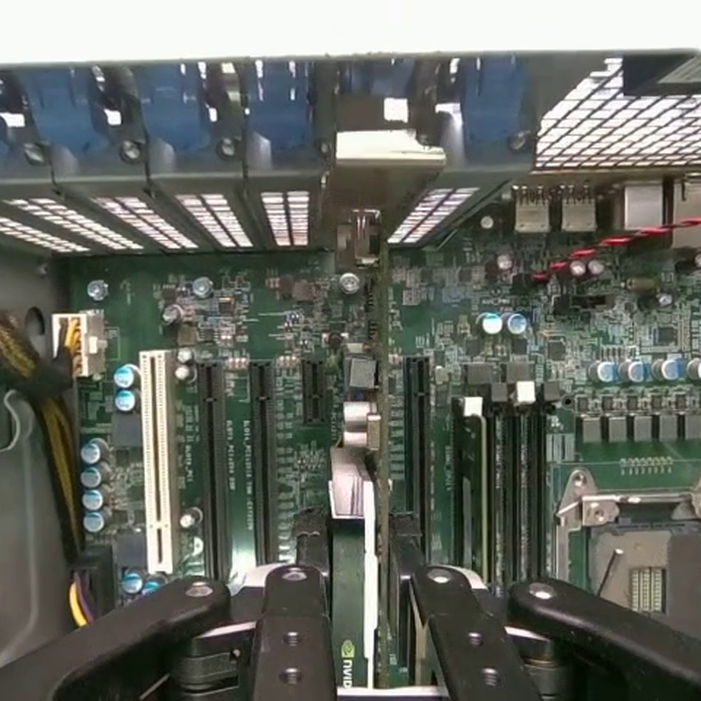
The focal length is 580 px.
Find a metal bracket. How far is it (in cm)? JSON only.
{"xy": [383, 146], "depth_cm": 11.6}
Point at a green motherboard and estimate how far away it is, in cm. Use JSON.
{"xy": [292, 367], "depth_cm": 23.0}
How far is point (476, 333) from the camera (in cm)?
23.1
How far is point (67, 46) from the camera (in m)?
0.079
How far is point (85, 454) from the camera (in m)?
0.223
